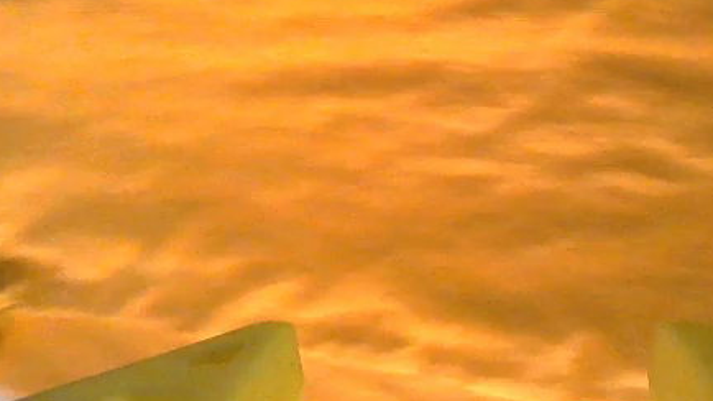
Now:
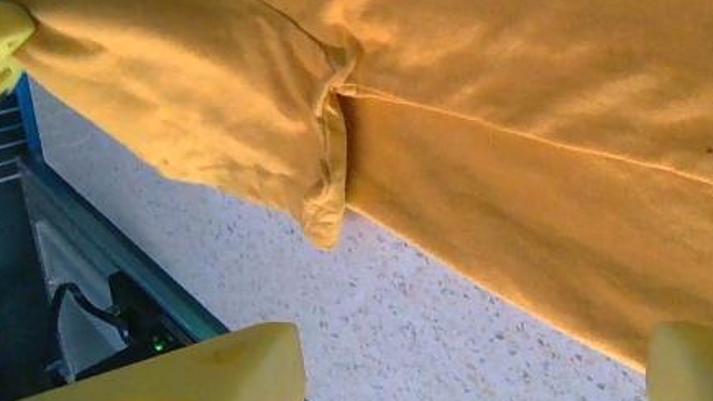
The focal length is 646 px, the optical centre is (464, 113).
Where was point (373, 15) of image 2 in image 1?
[33, 239]
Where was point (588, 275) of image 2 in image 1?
out of view
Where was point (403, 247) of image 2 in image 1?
out of view
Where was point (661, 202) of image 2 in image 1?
[331, 377]
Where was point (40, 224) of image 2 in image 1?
out of view
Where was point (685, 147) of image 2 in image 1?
[333, 336]
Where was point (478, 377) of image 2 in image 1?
out of view
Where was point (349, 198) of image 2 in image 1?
out of view
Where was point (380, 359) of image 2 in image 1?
out of view
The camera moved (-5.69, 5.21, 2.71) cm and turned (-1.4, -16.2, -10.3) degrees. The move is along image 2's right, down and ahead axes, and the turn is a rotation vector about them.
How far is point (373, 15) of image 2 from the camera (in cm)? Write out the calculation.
Match in image 1: (33, 239)
Lens distortion: small
With the camera's turn undone = (33, 239) rotated by (1.4, 16.2, 10.3) degrees = (249, 154)
Shift in y = 154 - 15 = 139 px
Pixels from centre = 154 - 113 = 41 px
Depth = (focal length * move down - pixels from centre * move ahead) / shift = (646 * 5.21 - 41 * 2.71) / 139 = (3365.66 - 111.11) / 139 = 3254.55 / 139 = 23.4 cm
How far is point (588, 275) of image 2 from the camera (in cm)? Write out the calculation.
Match in image 1: out of view, so can't triangulate
Depth by eye ≈ 21.4 cm
